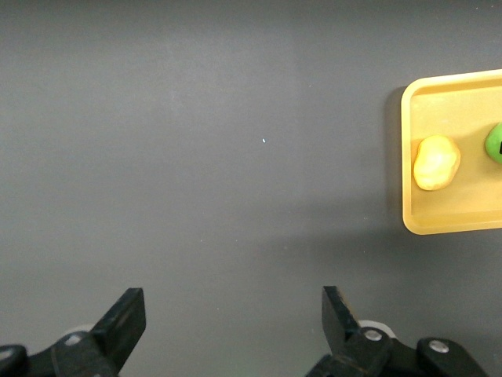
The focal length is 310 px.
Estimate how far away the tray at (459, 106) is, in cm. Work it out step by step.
True size: about 26.1 cm
Edges: (451, 75), (451, 231)
Apparent size = 231 - 75 = 156 px
Depth = focal length * true size / apparent size = 310 * 26.1 / 156 = 51.9 cm
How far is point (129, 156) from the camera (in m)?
0.552
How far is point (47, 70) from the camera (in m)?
0.528
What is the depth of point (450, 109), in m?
0.515
